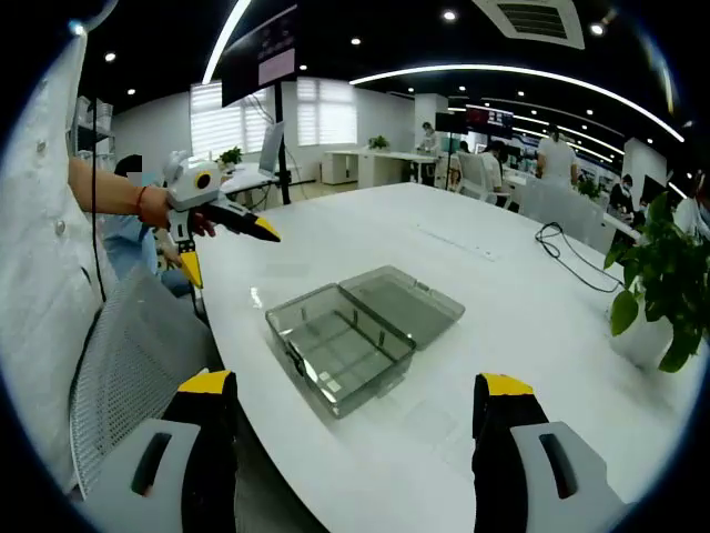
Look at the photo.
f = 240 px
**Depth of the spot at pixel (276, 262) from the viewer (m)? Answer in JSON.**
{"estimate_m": 0.492}

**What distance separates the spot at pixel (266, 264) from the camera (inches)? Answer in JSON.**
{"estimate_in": 19.1}

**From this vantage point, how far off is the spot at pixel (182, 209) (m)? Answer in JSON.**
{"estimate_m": 0.251}

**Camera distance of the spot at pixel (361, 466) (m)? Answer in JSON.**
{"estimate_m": 0.164}

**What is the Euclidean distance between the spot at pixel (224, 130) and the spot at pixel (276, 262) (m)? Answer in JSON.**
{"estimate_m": 4.996}

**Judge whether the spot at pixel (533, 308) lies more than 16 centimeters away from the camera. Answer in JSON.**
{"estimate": true}

